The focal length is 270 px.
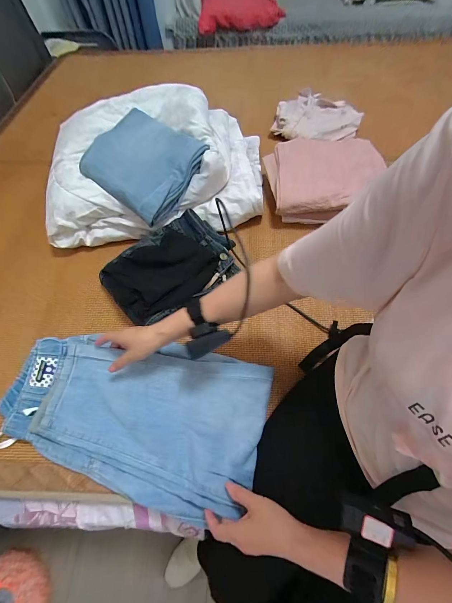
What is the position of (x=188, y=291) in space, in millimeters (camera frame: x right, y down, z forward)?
(-76, -18, 570)

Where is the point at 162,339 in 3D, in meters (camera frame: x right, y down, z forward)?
(-0.100, 0.062, 0.439)

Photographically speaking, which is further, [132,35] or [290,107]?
[132,35]

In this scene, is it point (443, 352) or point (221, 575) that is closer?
point (443, 352)

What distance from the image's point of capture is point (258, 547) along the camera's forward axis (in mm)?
316

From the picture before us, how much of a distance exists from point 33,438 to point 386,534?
1.723ft

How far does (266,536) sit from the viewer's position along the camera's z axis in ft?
1.019

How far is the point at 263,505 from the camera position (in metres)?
0.335

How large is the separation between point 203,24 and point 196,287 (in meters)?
1.766

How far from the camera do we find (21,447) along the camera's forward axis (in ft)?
1.569

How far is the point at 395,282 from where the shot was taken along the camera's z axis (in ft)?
0.825

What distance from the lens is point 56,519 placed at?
1.471 ft

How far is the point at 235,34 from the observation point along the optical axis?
4.924 feet

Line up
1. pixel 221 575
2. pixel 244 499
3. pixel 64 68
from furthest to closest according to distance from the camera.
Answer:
pixel 64 68 > pixel 221 575 > pixel 244 499

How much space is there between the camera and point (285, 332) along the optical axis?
0.571 m

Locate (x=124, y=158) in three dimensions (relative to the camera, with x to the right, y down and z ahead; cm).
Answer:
(-23.2, -32.9, 67.1)

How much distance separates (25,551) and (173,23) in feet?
7.800

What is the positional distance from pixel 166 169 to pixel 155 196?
0.258ft

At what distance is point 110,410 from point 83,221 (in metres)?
0.442

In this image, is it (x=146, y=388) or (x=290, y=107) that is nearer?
(x=146, y=388)

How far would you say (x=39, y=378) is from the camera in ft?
1.680

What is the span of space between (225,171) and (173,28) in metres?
1.572

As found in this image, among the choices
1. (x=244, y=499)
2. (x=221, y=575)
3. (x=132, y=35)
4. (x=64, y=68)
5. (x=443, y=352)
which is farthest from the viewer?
(x=132, y=35)
